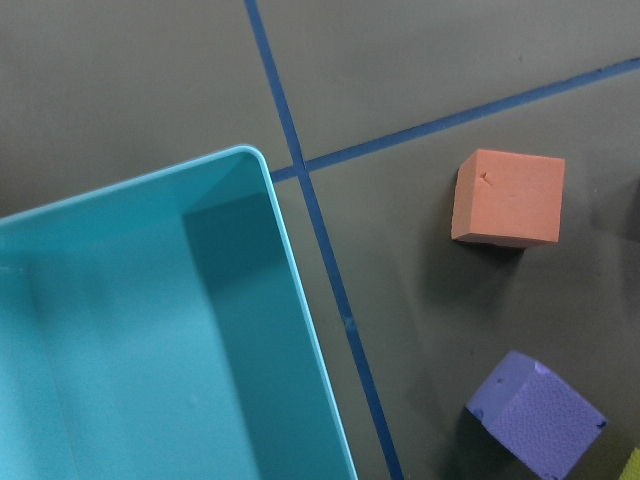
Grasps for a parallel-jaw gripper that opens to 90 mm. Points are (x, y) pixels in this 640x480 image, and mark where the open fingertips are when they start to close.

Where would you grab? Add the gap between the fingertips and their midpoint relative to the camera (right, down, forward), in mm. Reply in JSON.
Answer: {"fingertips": [[481, 254], [525, 150]], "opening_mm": 90, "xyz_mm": [143, -32, 363]}

